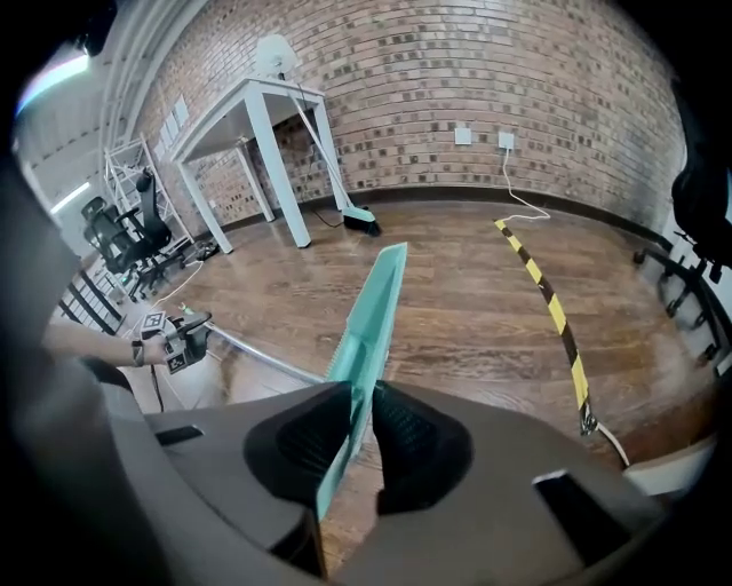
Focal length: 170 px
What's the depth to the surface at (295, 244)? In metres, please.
I'd say 0.804 metres.
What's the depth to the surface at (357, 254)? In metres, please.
I'd say 0.618 metres.
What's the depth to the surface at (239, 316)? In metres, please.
I'd say 0.486 metres.
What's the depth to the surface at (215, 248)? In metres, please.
I'd say 1.063 metres.
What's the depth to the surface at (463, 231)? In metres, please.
I'd say 0.614 metres.
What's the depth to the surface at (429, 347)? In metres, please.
I'd say 0.319 metres.
